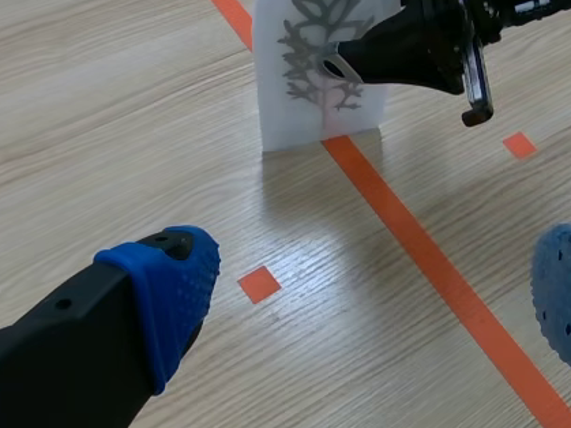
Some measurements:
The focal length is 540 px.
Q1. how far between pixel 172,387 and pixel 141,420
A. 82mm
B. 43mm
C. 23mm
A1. C. 23mm

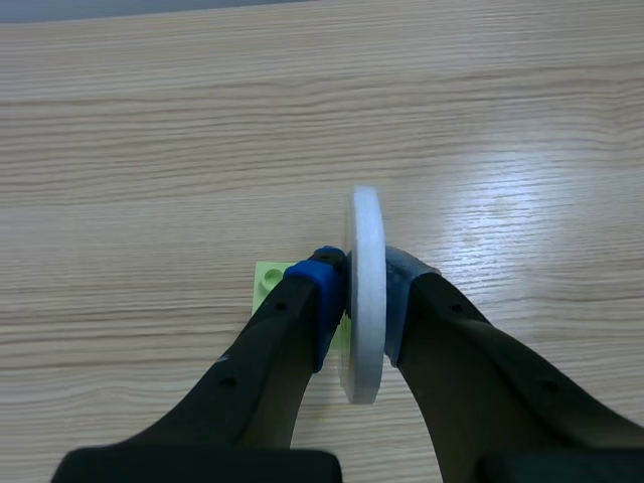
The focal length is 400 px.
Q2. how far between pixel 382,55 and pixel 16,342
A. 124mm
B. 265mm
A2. B. 265mm

